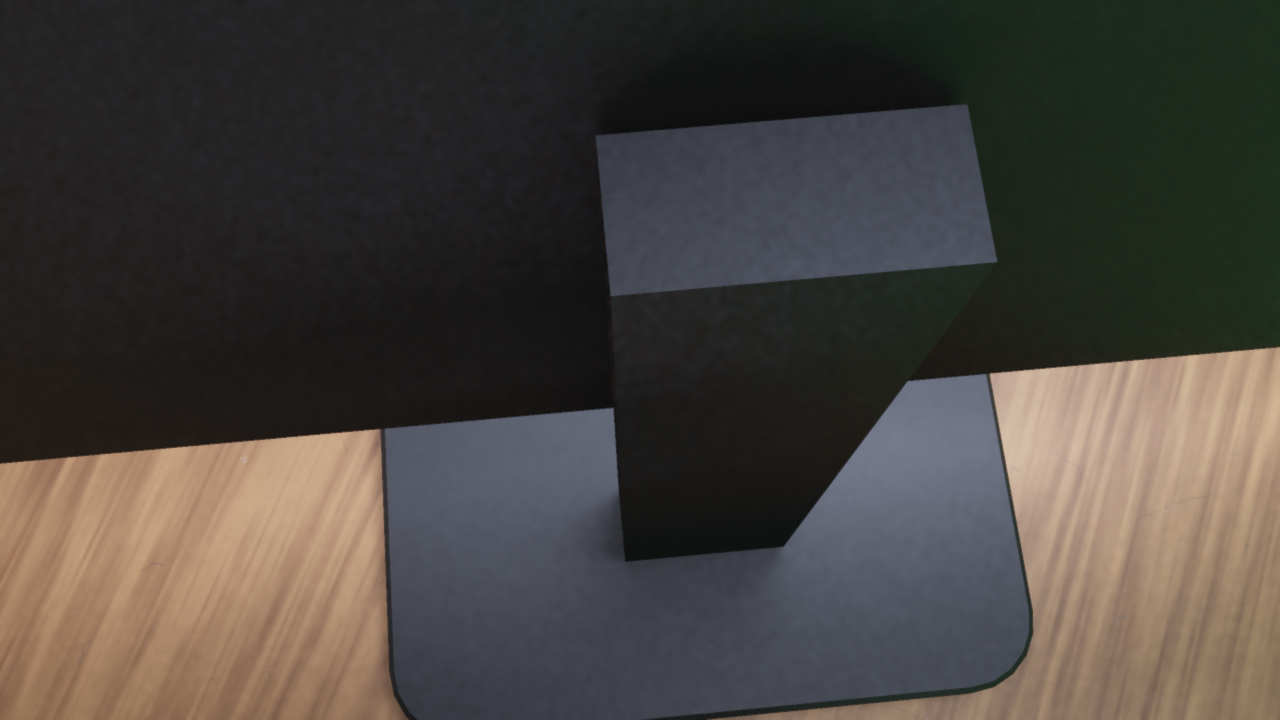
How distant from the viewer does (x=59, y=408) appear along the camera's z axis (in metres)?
0.294

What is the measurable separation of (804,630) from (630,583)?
61mm

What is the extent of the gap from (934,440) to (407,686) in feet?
0.659

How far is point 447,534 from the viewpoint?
439mm

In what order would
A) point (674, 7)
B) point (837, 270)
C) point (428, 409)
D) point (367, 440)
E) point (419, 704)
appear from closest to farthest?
point (674, 7) < point (837, 270) < point (428, 409) < point (419, 704) < point (367, 440)

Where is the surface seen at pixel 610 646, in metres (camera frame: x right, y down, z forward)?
(-0.010, 0.097, 0.428)

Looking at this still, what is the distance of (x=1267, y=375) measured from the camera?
46.7cm

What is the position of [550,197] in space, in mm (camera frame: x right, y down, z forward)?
(-15, -27, 208)

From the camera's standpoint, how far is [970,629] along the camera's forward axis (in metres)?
0.430

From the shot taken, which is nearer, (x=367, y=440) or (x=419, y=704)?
(x=419, y=704)

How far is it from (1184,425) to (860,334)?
0.994 feet

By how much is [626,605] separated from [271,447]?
141mm

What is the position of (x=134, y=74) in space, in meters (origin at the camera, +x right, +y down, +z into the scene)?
(-0.064, -0.036, 0.161)

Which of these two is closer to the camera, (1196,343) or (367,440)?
(1196,343)

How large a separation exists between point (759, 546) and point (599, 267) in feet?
0.699

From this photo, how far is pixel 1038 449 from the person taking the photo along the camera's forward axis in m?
0.459

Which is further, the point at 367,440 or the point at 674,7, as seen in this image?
the point at 367,440

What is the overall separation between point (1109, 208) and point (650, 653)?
24.5cm

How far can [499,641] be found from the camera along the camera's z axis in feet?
1.406

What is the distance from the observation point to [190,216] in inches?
7.95

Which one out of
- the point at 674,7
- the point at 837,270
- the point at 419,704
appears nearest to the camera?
the point at 674,7

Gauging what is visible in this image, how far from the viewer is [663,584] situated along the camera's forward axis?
1.425ft

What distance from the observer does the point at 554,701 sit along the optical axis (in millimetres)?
423
